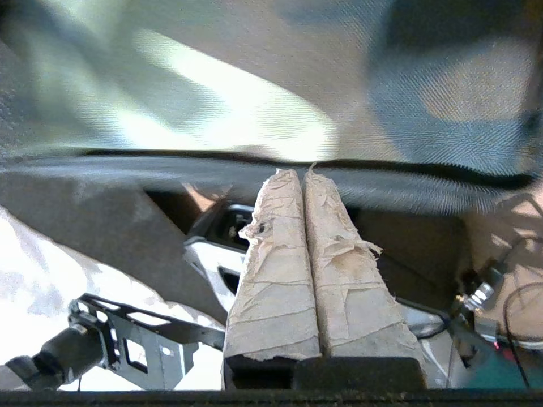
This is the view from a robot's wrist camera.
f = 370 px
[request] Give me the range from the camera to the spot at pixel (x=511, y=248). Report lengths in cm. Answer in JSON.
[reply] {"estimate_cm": 64.2}
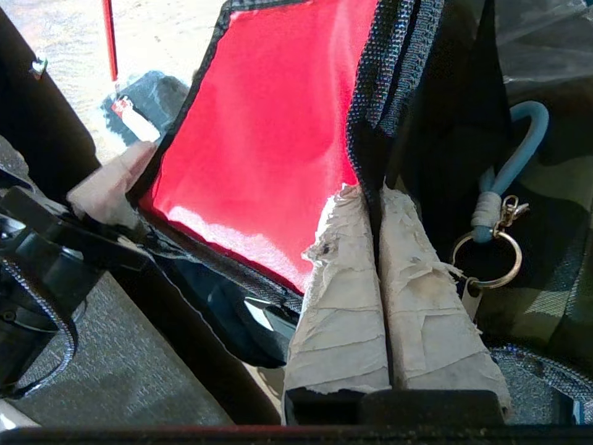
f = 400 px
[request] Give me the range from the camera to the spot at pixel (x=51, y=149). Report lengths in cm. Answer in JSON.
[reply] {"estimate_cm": 68.1}
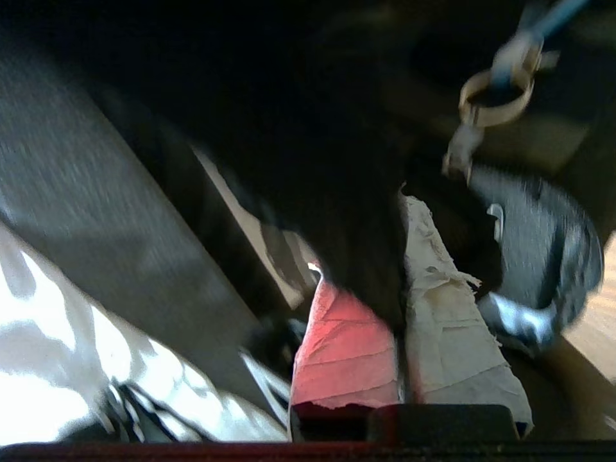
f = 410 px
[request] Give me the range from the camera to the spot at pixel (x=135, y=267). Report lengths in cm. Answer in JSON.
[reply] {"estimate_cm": 81.4}
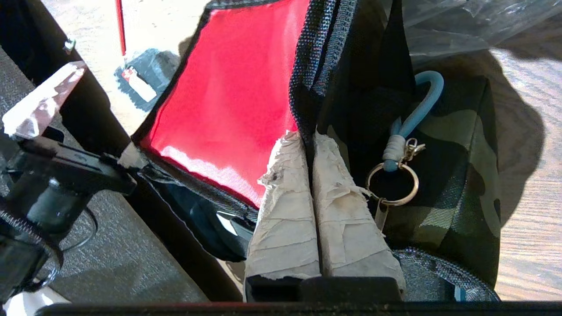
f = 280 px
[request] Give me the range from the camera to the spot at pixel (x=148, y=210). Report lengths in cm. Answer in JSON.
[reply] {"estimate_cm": 77.3}
